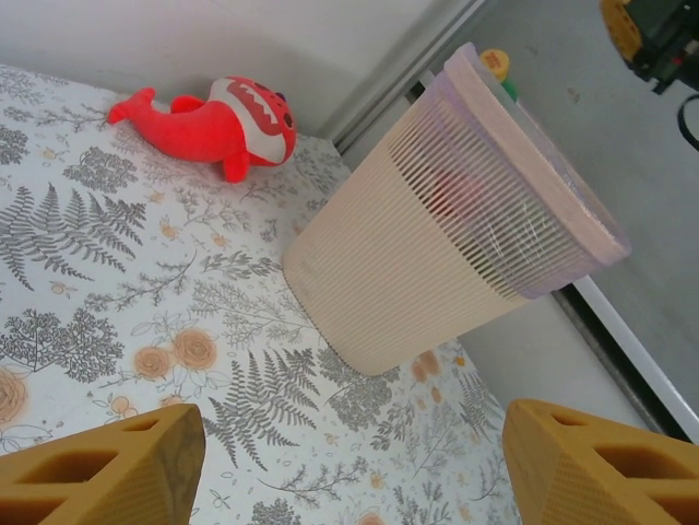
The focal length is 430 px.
Question: What depth does the camera see the surface at (529, 374) at?
Answer: 804 mm

Question: What depth would a depth sensor at the camera report for the surface at (64, 44)?
Answer: 483 mm

Question: What's the z-distance of the surface at (289, 476) from the camera?
Answer: 372 mm

Question: Quick one: depth of the surface at (400, 307)?
Answer: 439 mm

Question: please estimate depth for the surface at (227, 288)
Answer: 448 mm

Question: Measure the straight-line distance from the surface at (196, 353) to the surface at (529, 374).
Answer: 653 mm

Question: camera to the surface at (32, 100) distance pls
Answer: 412 mm

